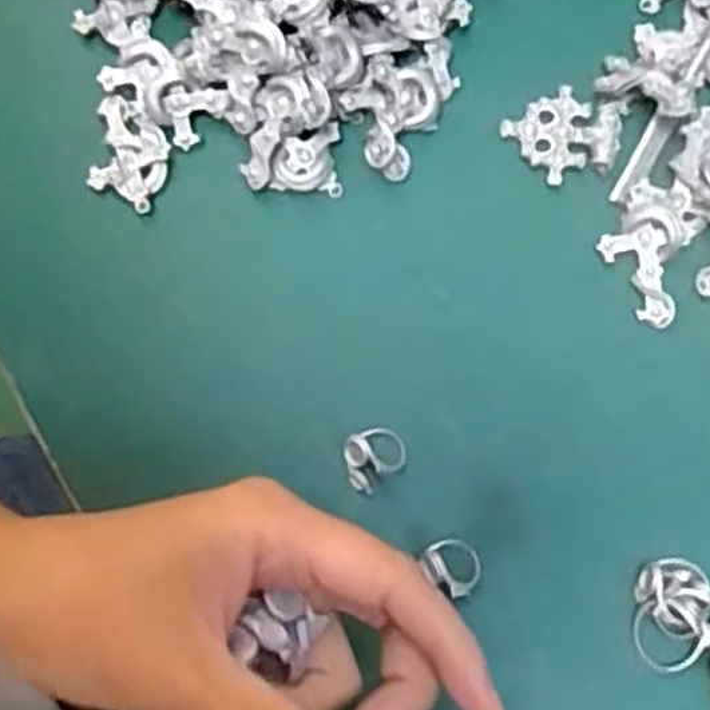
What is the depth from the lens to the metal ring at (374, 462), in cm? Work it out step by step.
Edge pixels: (371, 427), (371, 496)
Actual size across the line of sight ≈ 2.5 cm
Apparent size = 496 − 427 = 69 px
Focal length ≈ 990 px
Distance from the camera = focal length × actual size / apparent size = 990 × 2.5 / 69 = 35.9 cm
